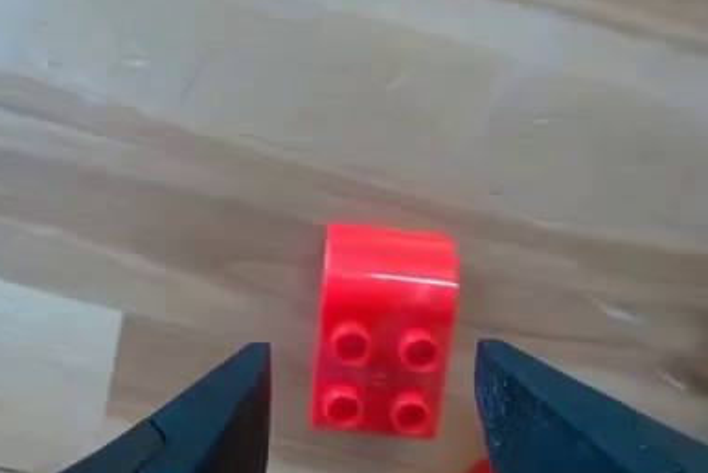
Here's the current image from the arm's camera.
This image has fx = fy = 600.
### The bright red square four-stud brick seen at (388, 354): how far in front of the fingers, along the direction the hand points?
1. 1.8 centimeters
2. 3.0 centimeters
2. 3.0 centimeters

